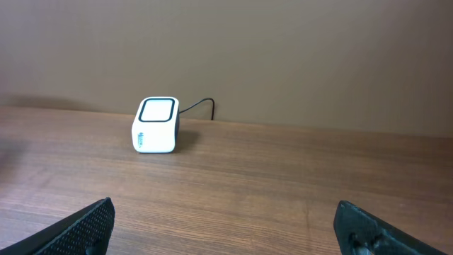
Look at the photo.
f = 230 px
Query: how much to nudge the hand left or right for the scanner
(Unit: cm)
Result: It comes to 14.2 cm to the left.
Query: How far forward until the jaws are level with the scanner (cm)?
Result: Around 36.6 cm to go.
